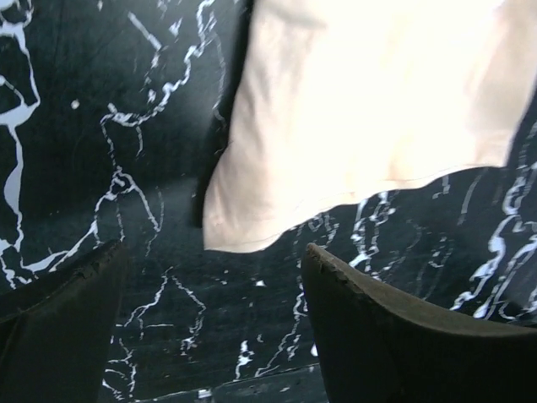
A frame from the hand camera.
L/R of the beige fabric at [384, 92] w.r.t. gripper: Right.
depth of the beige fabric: 17.8 centimetres.
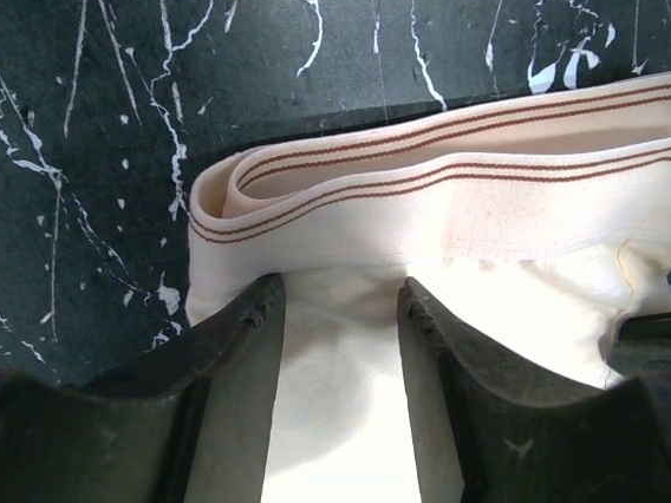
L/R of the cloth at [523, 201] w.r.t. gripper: Right.
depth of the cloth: 14.4 centimetres.
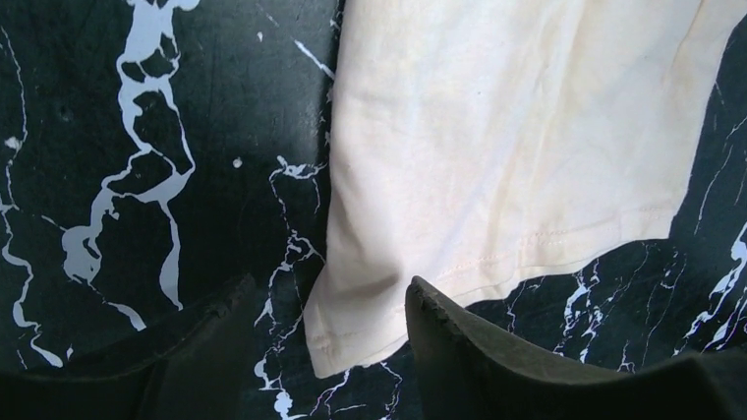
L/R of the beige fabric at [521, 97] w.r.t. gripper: Right.
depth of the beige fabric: 15.9 centimetres.
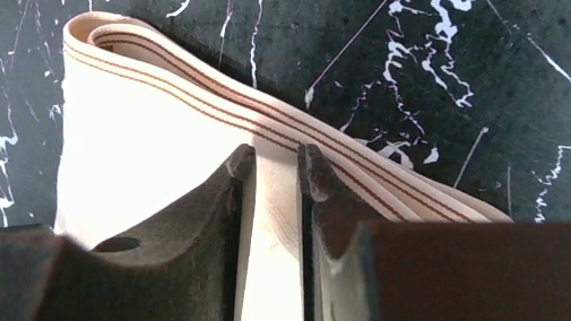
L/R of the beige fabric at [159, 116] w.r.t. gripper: Left.
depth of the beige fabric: 16.8 centimetres.
